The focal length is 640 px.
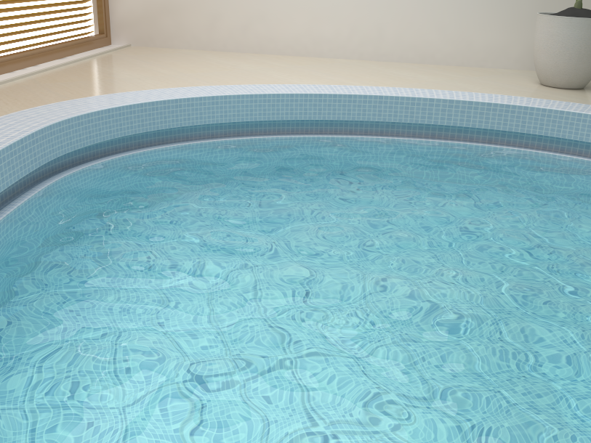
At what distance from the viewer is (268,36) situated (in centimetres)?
716

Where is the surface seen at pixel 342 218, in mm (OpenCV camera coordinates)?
(243, -14, 3358)

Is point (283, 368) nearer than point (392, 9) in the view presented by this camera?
Yes

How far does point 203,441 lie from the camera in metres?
1.79

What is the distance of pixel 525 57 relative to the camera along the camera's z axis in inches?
269

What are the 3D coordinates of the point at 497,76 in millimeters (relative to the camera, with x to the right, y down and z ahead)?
(2034, -1460, 6407)

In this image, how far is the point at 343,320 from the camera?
2.41 m

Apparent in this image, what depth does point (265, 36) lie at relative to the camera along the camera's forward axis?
717 cm

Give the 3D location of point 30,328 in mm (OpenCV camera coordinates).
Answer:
(-928, 375, 2291)

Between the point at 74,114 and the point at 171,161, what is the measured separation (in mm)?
656

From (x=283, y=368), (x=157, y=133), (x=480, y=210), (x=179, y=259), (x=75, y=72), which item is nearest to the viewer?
(x=283, y=368)

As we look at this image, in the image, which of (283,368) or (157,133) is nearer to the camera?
(283,368)

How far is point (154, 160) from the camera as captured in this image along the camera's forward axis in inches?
165

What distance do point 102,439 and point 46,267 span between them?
115 cm

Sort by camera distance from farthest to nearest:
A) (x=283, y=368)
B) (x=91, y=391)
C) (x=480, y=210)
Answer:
(x=480, y=210), (x=283, y=368), (x=91, y=391)

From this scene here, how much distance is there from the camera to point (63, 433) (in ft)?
5.93

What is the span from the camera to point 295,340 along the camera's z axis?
7.45 ft

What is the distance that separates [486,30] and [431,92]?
2312 millimetres

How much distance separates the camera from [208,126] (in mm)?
4726

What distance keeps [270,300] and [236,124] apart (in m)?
2.53

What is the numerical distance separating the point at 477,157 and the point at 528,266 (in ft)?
5.92

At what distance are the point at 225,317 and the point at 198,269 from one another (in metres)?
0.42
